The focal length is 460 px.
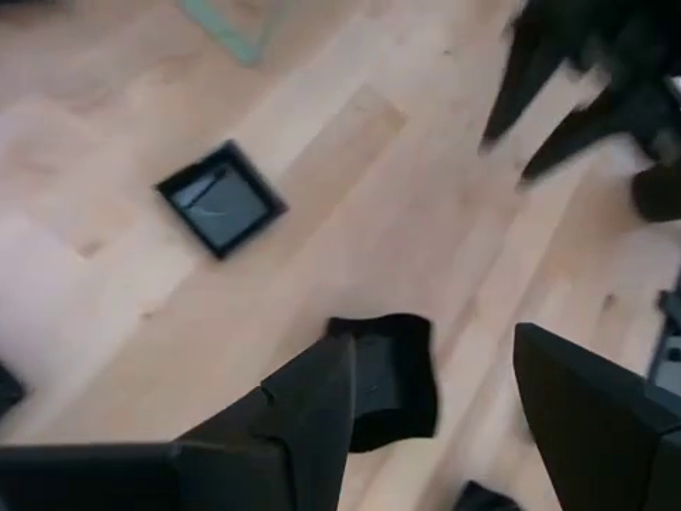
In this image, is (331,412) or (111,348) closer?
(331,412)

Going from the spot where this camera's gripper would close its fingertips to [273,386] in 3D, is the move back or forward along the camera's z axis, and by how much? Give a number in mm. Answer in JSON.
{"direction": "back", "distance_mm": 32}

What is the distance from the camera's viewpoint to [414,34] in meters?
0.429

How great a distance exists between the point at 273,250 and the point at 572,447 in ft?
0.912

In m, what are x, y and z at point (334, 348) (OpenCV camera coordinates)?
(-0.001, 0.019, 0.092)

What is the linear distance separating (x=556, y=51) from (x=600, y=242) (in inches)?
12.18

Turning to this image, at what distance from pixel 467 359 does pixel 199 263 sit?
226 millimetres

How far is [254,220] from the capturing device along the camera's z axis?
33.0 centimetres

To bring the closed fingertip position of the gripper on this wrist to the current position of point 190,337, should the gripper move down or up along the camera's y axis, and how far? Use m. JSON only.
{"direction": "down", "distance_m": 0.032}

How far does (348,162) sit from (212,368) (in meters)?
0.186

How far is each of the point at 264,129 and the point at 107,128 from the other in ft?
0.336

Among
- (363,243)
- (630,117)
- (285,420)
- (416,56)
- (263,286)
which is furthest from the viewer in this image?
(416,56)

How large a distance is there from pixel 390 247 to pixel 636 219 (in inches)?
13.36

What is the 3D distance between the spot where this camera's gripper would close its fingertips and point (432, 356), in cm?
27.1

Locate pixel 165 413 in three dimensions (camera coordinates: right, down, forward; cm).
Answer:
(-10.6, 9.6, 29.0)

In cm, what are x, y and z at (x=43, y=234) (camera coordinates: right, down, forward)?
(-17.2, -1.2, 28.5)

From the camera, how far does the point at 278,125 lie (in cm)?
35.6

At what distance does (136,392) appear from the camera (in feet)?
0.940

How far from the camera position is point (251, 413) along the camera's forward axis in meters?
0.067

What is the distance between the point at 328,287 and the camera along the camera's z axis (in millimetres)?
346

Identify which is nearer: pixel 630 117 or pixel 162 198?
pixel 630 117

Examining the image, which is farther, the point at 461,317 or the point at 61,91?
the point at 461,317

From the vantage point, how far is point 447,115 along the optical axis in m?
0.425

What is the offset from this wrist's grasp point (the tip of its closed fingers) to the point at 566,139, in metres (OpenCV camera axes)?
(0.115, -0.090, 0.158)

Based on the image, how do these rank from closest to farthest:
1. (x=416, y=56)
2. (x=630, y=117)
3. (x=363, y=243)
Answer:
(x=630, y=117) → (x=363, y=243) → (x=416, y=56)

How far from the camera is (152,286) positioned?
30.2 cm

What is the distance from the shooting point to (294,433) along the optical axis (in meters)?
0.063
